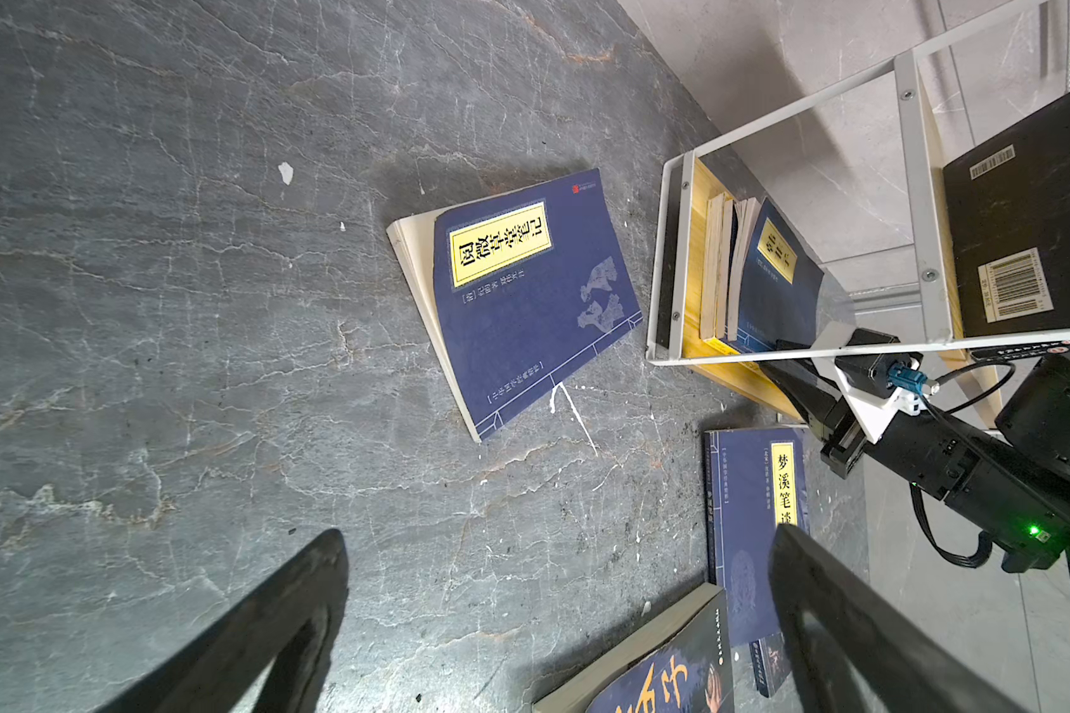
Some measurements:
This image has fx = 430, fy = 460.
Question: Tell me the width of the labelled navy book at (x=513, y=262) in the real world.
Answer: 12.7 cm

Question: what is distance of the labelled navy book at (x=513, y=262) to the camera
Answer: 28.2 cm

